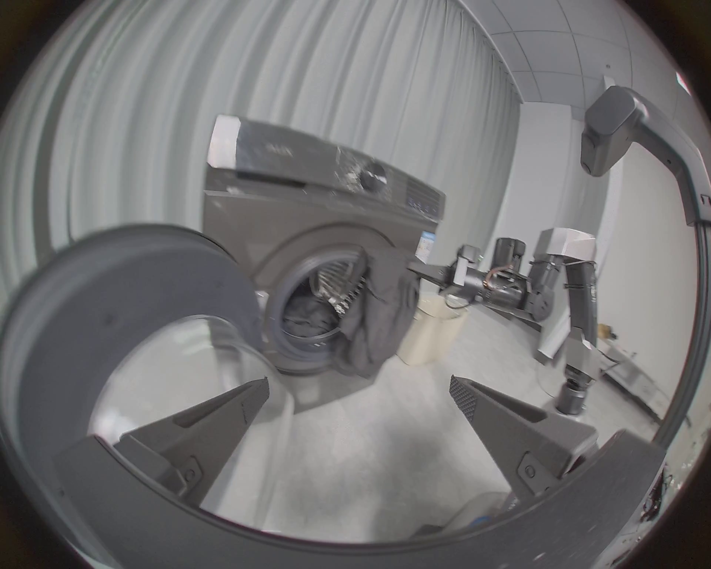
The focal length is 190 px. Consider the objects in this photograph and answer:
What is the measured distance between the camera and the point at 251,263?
12.80 inches

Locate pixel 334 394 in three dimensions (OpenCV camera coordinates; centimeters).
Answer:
(-8.2, 43.1, 68.1)

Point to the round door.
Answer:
(149, 333)

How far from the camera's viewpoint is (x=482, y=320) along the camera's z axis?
6.090 ft

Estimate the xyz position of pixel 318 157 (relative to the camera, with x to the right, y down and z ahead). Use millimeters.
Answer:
(-65, -222, 299)

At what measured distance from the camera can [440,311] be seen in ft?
4.023

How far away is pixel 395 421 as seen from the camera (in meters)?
0.685

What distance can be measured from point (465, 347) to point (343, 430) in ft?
3.705

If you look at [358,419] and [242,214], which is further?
[358,419]

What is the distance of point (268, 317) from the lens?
39.7 cm

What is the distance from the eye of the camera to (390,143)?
912mm

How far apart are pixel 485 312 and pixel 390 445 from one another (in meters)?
2.134

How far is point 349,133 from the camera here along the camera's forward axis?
79.5cm

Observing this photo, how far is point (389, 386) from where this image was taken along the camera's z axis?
86.2 centimetres

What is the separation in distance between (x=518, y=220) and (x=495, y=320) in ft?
4.237

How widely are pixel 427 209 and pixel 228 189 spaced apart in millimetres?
470

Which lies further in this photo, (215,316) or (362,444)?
(362,444)

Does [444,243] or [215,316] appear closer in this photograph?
[215,316]
